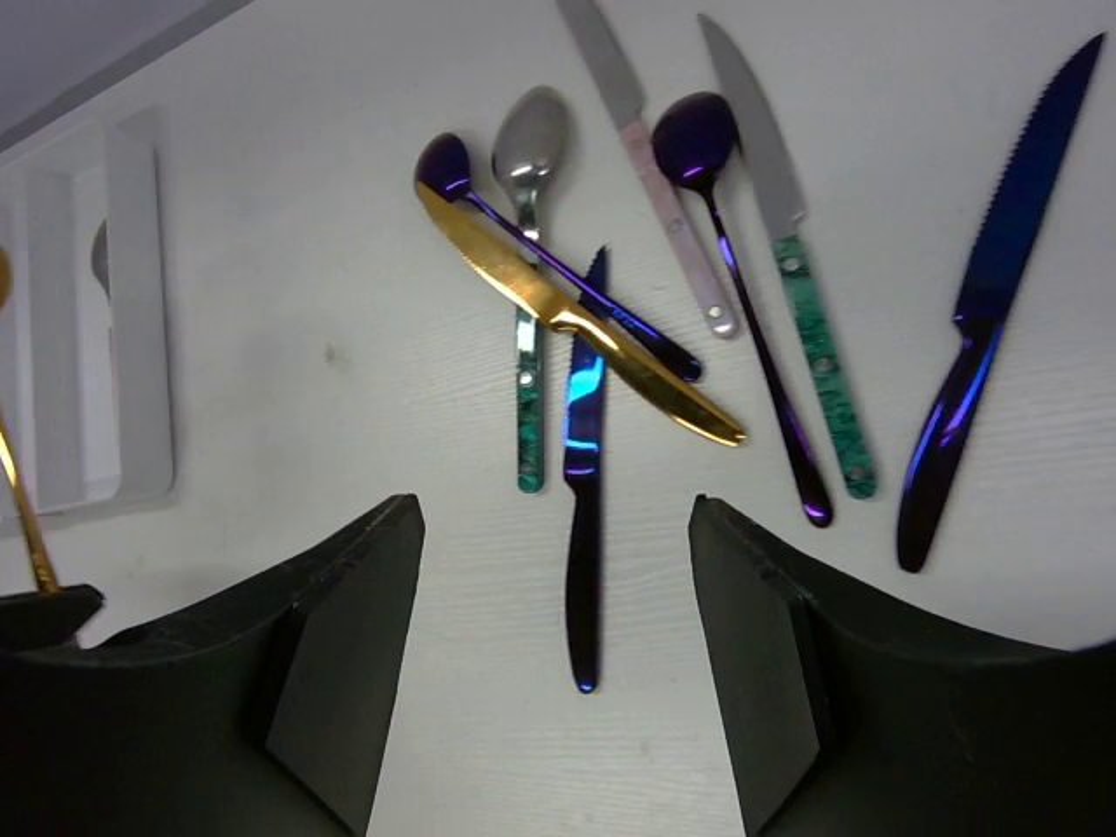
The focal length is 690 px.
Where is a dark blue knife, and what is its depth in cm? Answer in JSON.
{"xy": [1001, 251], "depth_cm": 26.4}
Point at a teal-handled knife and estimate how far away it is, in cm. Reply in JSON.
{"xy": [776, 187], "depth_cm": 30.2}
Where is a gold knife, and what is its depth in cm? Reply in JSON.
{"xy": [490, 257], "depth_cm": 34.9}
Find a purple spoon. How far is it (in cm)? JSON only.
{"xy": [443, 161], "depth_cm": 36.5}
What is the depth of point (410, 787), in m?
0.371
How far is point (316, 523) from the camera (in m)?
0.410
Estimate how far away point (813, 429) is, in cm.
29.2
